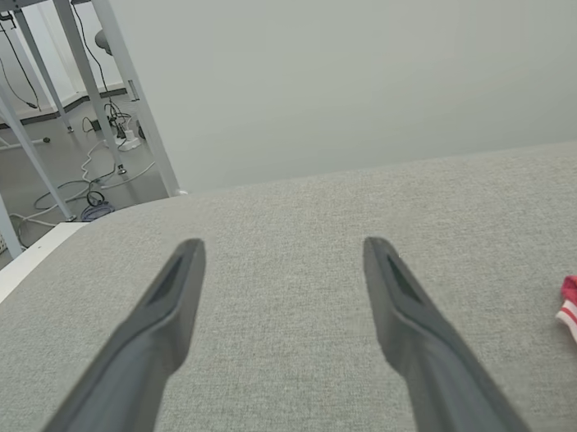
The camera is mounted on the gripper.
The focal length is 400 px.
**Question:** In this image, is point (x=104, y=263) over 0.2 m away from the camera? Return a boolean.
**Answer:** true

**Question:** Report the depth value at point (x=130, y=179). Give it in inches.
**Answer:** I'd estimate 62.3 in.

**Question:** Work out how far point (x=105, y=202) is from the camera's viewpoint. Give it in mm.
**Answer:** The camera is 1422 mm from point (x=105, y=202).

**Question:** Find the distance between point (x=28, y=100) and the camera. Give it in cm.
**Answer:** Roughly 257.5 cm.

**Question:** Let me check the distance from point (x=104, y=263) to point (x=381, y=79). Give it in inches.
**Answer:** 18.4 in or so.

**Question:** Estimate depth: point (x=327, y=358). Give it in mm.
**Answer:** Depth: 232 mm.

